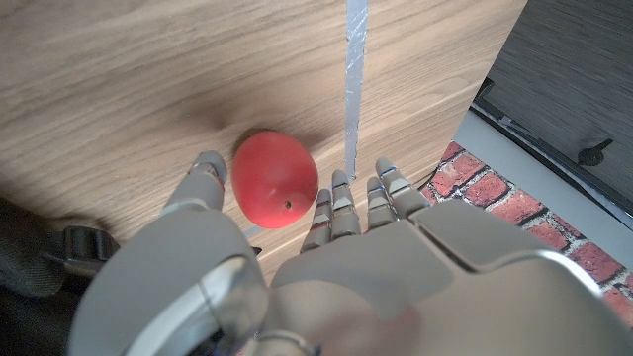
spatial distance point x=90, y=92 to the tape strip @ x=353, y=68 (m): 0.186
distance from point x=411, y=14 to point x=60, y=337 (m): 0.363
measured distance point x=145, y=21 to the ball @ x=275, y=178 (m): 0.106
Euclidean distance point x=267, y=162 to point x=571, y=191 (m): 1.838
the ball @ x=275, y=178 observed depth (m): 0.155
